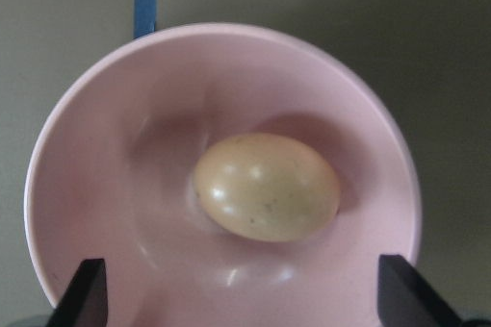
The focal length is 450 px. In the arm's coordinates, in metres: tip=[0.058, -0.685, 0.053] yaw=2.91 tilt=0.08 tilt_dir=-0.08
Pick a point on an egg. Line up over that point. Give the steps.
Egg: at (264, 185)
Going straight down, the gripper lands at: (238, 218)
Error right in the image: about 0.010 m
Error up in the image: about 0.027 m
Image right, in the arm's axes = (cos(yaw), sin(yaw)) = (cos(2.91), sin(2.91)) = (-0.973, 0.230)
Image up, in the arm's axes = (-sin(yaw), cos(yaw)) = (-0.230, -0.973)
Move = error right * image right + error up * image up = 0.010 * (-0.973, 0.230) + 0.027 * (-0.230, -0.973) = (-0.016, -0.024) m
New position = tip + move = (0.058, -0.685) + (-0.016, -0.024) = (0.042, -0.709) m
Distance to move = sqrt((-0.016)^2 + (-0.024)^2) = 0.029 m
Lined up before moving (within 0.02 m)? 0.029 >= 0.02, so no
